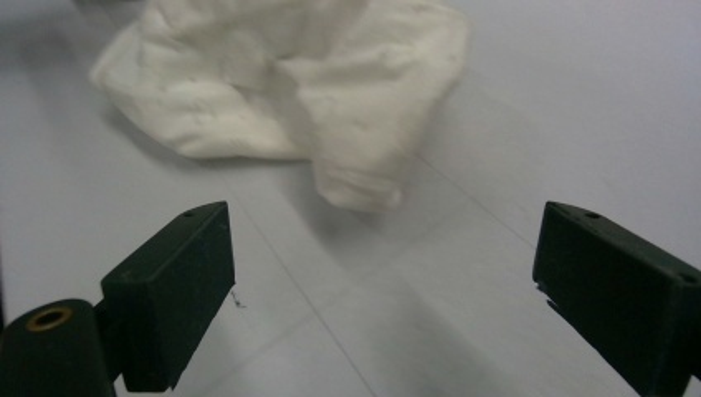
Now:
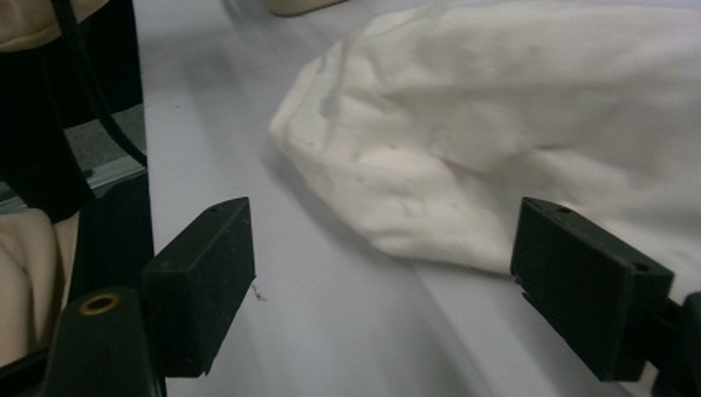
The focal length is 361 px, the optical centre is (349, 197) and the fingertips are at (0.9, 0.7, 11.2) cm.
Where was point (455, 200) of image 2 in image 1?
[243, 114]
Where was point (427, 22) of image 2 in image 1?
out of view
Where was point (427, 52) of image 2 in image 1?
out of view
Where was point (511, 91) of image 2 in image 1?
[249, 17]
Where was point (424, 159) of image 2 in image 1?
[217, 86]
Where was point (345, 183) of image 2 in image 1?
[151, 109]
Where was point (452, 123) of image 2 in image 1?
[228, 53]
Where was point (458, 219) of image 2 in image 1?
[245, 125]
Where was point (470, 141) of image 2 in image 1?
[241, 64]
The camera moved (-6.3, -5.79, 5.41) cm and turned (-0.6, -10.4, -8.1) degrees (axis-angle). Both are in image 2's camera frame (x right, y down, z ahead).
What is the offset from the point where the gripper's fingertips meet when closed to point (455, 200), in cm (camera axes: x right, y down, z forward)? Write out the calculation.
Same point in image 1: (243, 114)
Lens distortion: small
With the camera's turn undone = (243, 114) rotated by (0.6, 10.4, 8.1) degrees = (323, 104)
Shift in x = 323 - 455 = -132 px
Pixels from centre = 323 - 349 = -26 px
Depth = (focal length * move right - pixels from centre * move ahead) / shift = (361 * (-6.3) - (-26) * 5.41) / (-132) = (-2274.3 - (-140.66)) / (-132) = -2133.64 / (-132) = 16.2 cm
Right of the camera = (x - centre x) * depth / focal length = (455 - 349) * 16.2 / 361 = 4.8 cm
Down from the camera = (y - centre y) * depth / focal length = (200 - 197) * 16.2 / 361 = 0.1 cm
From the fingertips = (right, down, depth) - fingertips = (4.8, 0.1, 16.2) - (0.9, 0.7, 11.2) = (3.9, -0.6, 5.0) cm
Would closing now pinch that exact spot? no
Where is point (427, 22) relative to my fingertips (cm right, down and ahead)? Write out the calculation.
Same point in image 1: out of view, so can't triangulate
Estimated depth ~ 14.8 cm
Right of the camera = (x - centre x) * depth / focal length = (427 - 349) * 14.8 / 361 = 3.2 cm
Down from the camera = (y - centre y) * depth / focal length = (22 - 197) * 14.8 / 361 = -7.2 cm
From the fingertips = (right, down, depth) - fingertips = (3.2, -7.2, 14.8) - (0.9, 0.7, 11.2) = (2.3, -7.9, 3.6) cm
Would closing now pinch that exact spot? no
